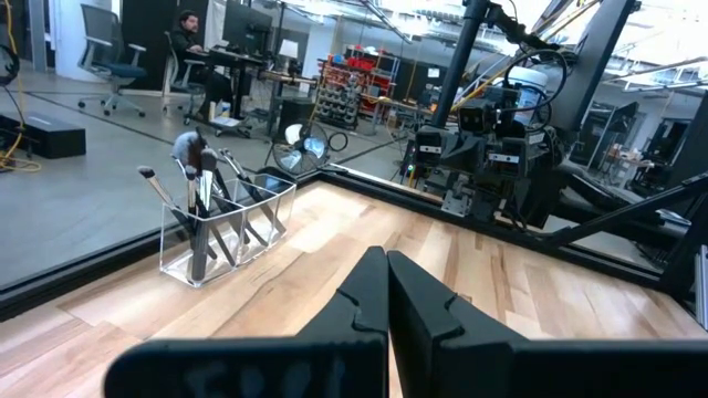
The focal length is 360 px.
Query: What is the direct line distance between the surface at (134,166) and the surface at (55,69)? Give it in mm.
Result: Roughly 2349 mm in a straight line.
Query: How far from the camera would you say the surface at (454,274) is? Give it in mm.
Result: That's 433 mm.
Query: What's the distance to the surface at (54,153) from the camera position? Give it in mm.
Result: Maybe 2141 mm.
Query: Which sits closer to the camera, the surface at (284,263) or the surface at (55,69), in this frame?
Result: Should be the surface at (284,263).
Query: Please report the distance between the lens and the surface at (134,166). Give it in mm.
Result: It's 2250 mm away.
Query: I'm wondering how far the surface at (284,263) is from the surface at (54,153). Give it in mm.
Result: I'd say 2512 mm.
